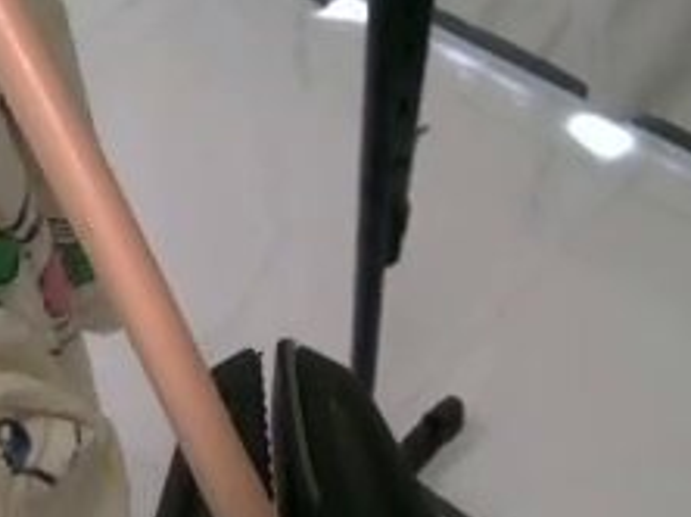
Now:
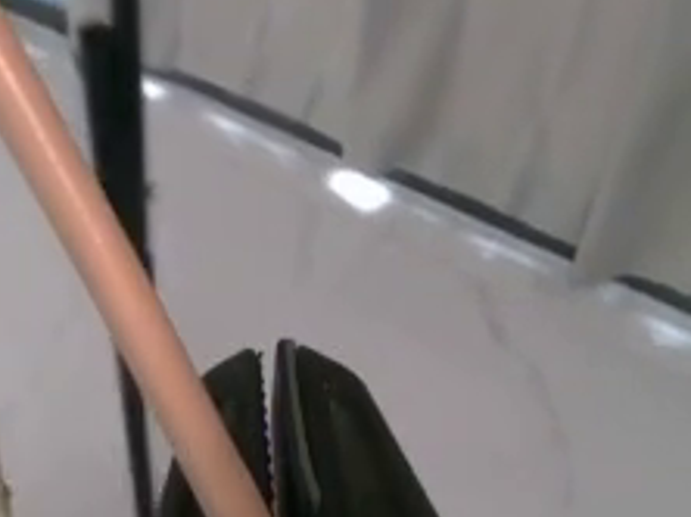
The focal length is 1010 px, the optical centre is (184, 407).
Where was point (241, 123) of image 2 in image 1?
[474, 56]
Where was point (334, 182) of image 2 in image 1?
[573, 125]
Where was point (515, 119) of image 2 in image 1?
out of view
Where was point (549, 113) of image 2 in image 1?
out of view
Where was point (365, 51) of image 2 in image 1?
out of view
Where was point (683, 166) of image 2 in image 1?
out of view
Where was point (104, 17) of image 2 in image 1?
out of view
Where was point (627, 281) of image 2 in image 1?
out of view
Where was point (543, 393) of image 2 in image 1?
out of view
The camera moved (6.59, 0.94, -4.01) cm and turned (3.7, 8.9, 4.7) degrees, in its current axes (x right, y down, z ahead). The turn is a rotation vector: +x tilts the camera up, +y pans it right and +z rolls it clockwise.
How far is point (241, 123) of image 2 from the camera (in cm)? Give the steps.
In image 1: (474, 56)
Lens distortion: small
Corrected for the turn = (474, 56) rotated by (-3.7, -8.9, -4.7) degrees = (281, 122)
Parallax in x = 281 − 241 = 40 px
Pixels from centre = 281 − 184 = 97 px
Depth = (focal length × move right − pixels from centre × move ahead) / parallax = (1010 × 6.59 − 97 × (-4.01)) / 40 = (6655.9 − (-388.97)) / 40 = 7044.87 / 40 = 176.1 cm
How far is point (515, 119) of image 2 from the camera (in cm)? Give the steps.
In image 1: out of view, so can't triangulate
Depth ≈ 149.5 cm
